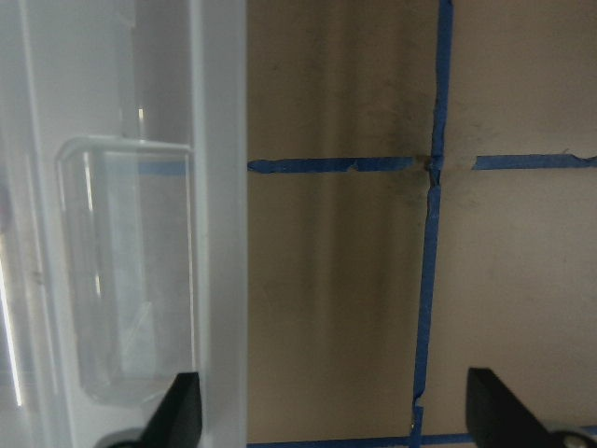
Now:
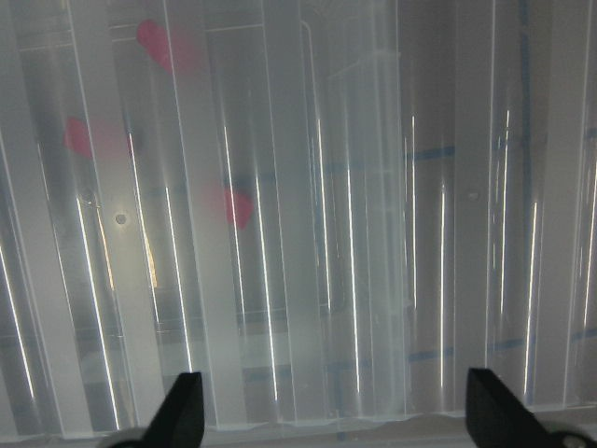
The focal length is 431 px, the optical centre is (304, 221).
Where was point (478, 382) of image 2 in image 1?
on the gripper
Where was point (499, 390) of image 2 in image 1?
on the gripper
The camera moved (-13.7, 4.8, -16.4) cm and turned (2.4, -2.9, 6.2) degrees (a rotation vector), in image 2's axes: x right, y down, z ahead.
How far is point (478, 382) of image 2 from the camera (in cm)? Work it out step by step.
In image 1: it moves with the camera, so can't triangulate
Depth ≈ 13.6 cm
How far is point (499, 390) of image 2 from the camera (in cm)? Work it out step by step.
In image 1: it moves with the camera, so can't triangulate
Depth ≈ 12.6 cm
